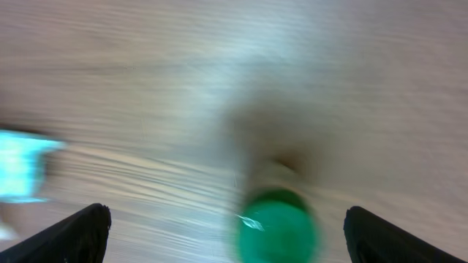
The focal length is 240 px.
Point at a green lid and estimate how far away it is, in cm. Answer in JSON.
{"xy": [278, 237], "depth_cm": 17.0}
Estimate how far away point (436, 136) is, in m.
0.221
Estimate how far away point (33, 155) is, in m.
0.242
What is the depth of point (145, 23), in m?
0.232
